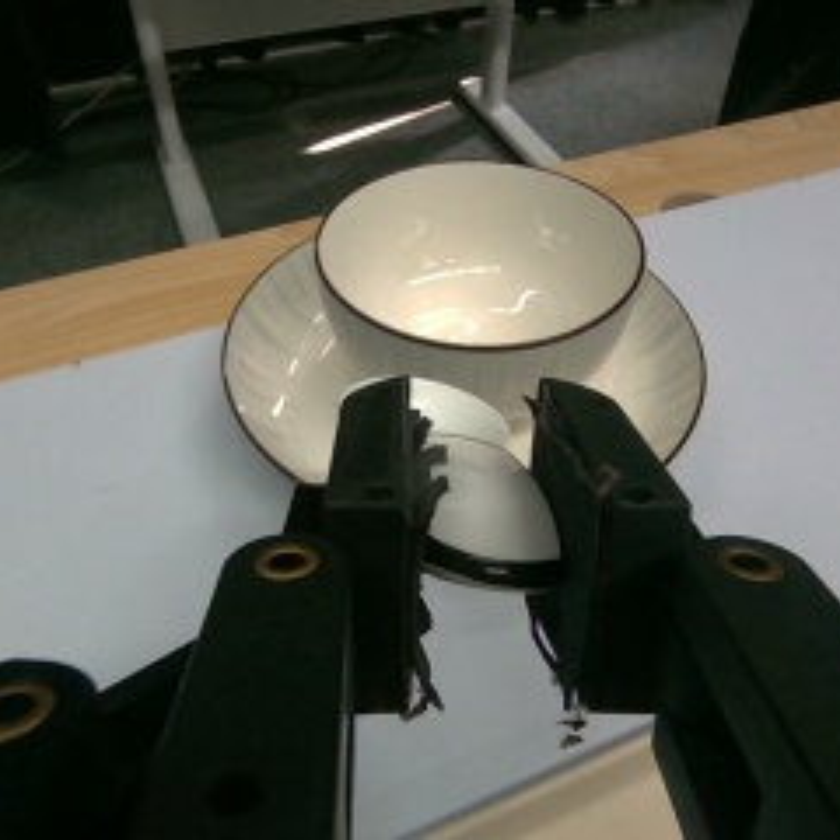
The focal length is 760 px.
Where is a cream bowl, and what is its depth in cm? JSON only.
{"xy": [477, 253], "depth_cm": 31.1}
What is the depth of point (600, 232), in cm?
28.2
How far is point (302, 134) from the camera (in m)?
1.75
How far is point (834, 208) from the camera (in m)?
0.41
